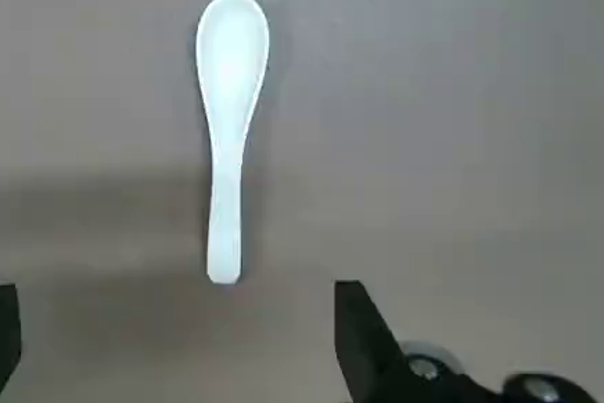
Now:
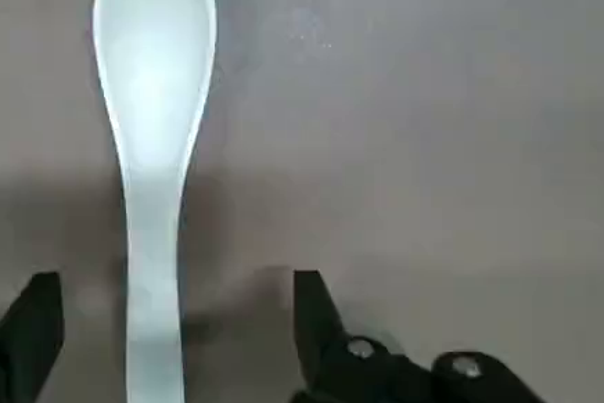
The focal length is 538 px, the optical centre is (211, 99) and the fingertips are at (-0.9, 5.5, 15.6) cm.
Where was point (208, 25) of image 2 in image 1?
[263, 52]
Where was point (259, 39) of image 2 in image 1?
[296, 56]
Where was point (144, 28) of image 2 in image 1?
[225, 54]
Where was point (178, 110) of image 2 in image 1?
[242, 101]
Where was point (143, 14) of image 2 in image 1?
[225, 45]
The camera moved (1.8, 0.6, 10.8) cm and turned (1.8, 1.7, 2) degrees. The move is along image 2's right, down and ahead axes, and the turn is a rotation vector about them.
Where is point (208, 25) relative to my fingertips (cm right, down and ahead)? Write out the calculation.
Same point in image 1: (263, 52)
Lens distortion: small
Without the rotation = (263, 52) rotated by (-1.8, -1.7, -2) degrees = (245, 68)
Parallax in y = 68 − 25 = 43 px
Pixels from centre = 68 − 99 = -31 px
Depth = (focal length × move down − pixels from centre × move ahead) / parallax = (538 × 0.6 − (-31) × 10.8) / 43 = (322.8 − (-334.8)) / 43 = 657.6 / 43 = 15.3 cm
Right of the camera = (x − centre x) × depth / focal length = (208 − 211) × 15.3 / 538 = -0.1 cm
Down from the camera = (y − centre y) × depth / focal length = (25 − 99) × 15.3 / 538 = -2.1 cm
Offset = (right, down, depth) − fingertips = (-0.1, -2.1, 15.3) − (-0.9, 5.5, 15.6) = (0.8, -7.6, -0.3) cm
Would closing now pinch that exact spot? no
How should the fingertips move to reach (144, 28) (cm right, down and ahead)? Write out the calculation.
Same point in image 1: (225, 54)
Lens distortion: small
Without the rotation = (225, 54) rotated by (-1.8, -1.7, -2) degrees = (208, 71)
Parallax in x = 208 − 144 = 64 px
Pixels from centre = 208 − 211 = -3 px
Depth = (focal length × move right − pixels from centre × move ahead) / parallax = (538 × 1.8 − (-3) × 10.8) / 64 = (968.4 − (-32.4)) / 64 = 1000.8 / 64 = 15.6 cm
Right of the camera = (x − centre x) × depth / focal length = (144 − 211) × 15.6 / 538 = -1.9 cm
Down from the camera = (y − centre y) × depth / focal length = (28 − 99) × 15.6 / 538 = -2.1 cm
Offset = (right, down, depth) − fingertips = (-1.9, -2.1, 15.6) − (-0.9, 5.5, 15.6) = (-1.0, -7.6, 0.0) cm
Would closing now pinch that exact spot? no
